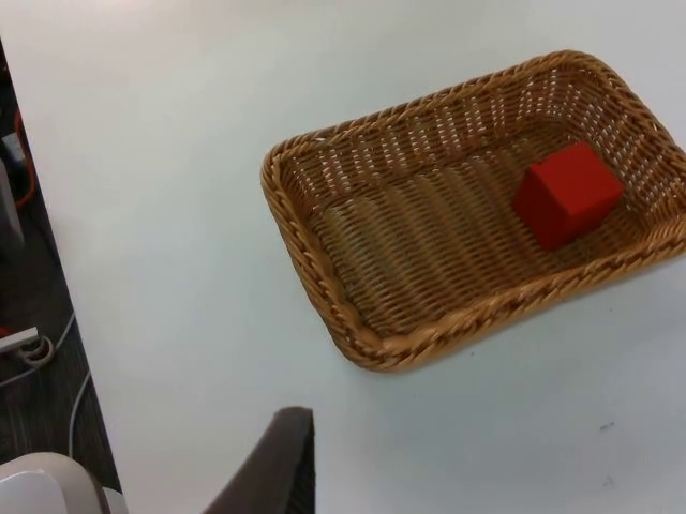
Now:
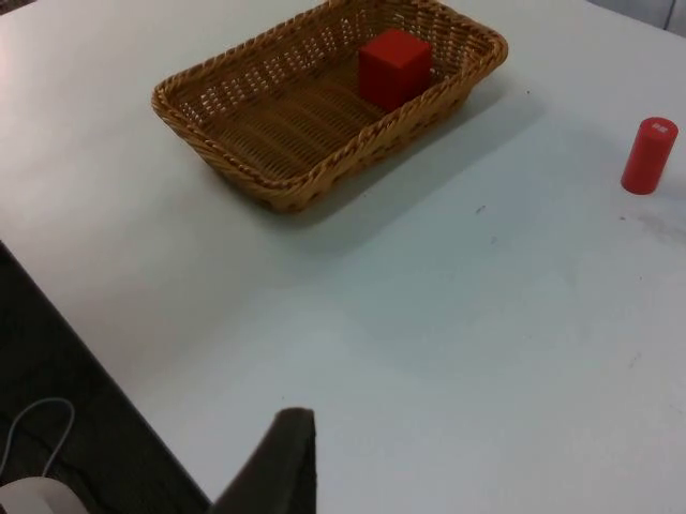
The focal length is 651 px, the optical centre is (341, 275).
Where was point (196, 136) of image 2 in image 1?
[296, 242]
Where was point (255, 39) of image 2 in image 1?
[408, 105]
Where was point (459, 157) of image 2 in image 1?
[605, 335]
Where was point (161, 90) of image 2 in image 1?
[276, 156]
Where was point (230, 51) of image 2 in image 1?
[373, 118]
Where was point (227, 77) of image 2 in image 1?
[360, 146]
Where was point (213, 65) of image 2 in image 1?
[347, 132]
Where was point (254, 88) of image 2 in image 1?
[388, 159]
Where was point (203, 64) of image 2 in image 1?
[336, 128]
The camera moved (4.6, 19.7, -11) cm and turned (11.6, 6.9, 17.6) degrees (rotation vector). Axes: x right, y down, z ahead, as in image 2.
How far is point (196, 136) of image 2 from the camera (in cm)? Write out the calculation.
In image 1: (296, 242)
Lens distortion: small
With the camera's turn undone = (296, 242) rotated by (-11.6, -6.9, -17.6) degrees = (228, 401)
Shift in y = 401 - 136 = 265 px
Pixels from centre = 401 - 275 = 126 px
Depth = (focal length * move down - pixels from centre * move ahead) / shift = (651 * 19.7 - 126 * (-11)) / 265 = (12824.7 - (-1386)) / 265 = 14210.7 / 265 = 53.6 cm
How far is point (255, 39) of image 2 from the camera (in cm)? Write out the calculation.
In image 1: (408, 105)
Lens distortion: small
With the camera's turn undone = (408, 105) rotated by (-11.6, -6.9, -17.6) degrees = (297, 239)
Shift in y = 239 - 39 = 200 px
Pixels from centre = 239 - 275 = -36 px
Depth = (focal length * move down - pixels from centre * move ahead) / shift = (651 * 19.7 - (-36) * (-11)) / 200 = (12824.7 - 396) / 200 = 12428.7 / 200 = 62.1 cm
